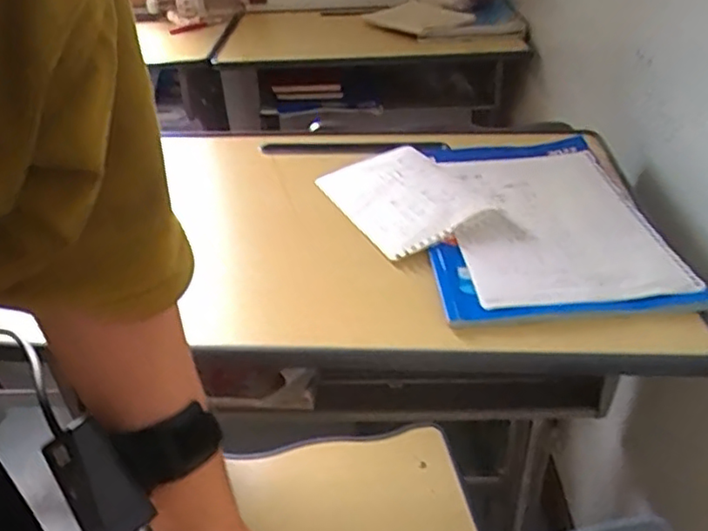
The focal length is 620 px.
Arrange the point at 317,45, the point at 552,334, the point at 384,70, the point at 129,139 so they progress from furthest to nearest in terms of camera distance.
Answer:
1. the point at 317,45
2. the point at 384,70
3. the point at 552,334
4. the point at 129,139

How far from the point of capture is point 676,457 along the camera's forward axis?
67.5 cm

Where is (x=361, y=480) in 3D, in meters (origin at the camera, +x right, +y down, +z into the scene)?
(0.010, 0.276, 0.803)

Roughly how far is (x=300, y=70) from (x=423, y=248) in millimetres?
1001

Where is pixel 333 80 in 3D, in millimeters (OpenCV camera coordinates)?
(-44, -407, 1373)

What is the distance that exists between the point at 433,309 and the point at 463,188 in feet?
0.579

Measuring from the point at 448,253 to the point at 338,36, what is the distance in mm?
1009

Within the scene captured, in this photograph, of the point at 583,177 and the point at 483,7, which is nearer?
the point at 583,177

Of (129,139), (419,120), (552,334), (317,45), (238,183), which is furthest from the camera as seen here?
(317,45)

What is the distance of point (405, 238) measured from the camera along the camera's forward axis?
1.876 feet

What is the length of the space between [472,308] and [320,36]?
44.41 inches

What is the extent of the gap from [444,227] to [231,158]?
31.6cm

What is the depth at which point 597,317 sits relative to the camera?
47.0cm

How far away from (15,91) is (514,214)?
18.46 inches

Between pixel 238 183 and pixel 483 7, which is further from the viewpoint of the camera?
pixel 483 7

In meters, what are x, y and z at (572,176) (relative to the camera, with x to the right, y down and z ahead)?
(0.236, -0.096, 0.673)

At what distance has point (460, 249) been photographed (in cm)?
55.7

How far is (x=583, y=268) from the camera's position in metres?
0.522

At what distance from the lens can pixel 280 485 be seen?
2.741 ft

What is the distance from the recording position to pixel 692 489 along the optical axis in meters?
0.676

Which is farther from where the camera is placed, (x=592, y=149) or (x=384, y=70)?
(x=384, y=70)

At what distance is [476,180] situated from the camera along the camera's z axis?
65.5 cm

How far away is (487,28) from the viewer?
1.281 m
